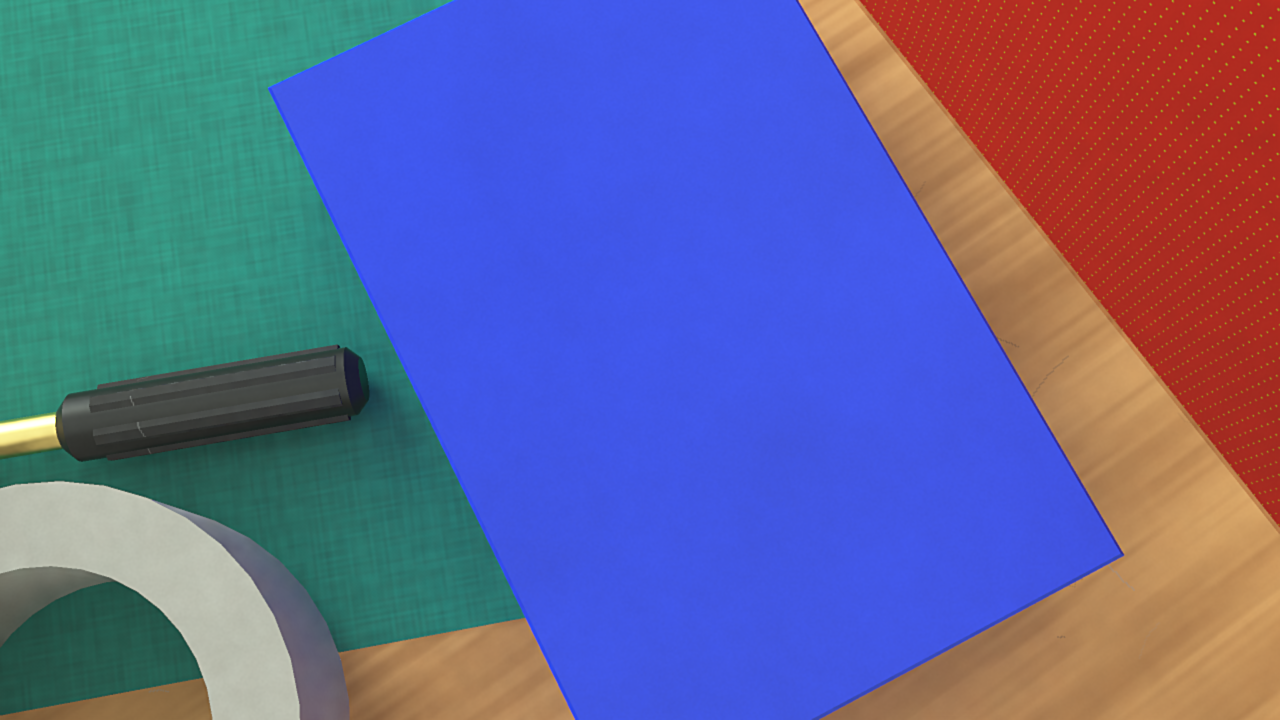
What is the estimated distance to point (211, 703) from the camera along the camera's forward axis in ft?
0.95

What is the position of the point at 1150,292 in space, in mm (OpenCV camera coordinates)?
(377, -50, 1016)

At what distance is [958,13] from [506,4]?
773mm

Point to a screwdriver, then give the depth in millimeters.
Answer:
(197, 407), 334 millimeters

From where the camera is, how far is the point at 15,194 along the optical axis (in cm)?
36.5

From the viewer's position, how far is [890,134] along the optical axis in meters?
0.37

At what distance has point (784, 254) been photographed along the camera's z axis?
30.1 centimetres

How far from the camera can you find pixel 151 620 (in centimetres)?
34.1

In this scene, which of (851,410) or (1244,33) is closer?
(851,410)

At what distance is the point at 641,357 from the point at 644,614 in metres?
0.05

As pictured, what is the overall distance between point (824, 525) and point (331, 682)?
4.84 inches

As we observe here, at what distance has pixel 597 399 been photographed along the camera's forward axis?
0.965ft

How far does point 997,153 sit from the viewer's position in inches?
43.37

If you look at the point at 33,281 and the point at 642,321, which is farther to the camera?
the point at 33,281

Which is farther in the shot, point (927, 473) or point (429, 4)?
point (429, 4)

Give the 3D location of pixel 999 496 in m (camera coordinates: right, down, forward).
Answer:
(0.075, 0.029, 0.289)

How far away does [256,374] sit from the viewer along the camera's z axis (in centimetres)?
33.5

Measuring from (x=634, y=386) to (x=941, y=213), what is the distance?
114 mm
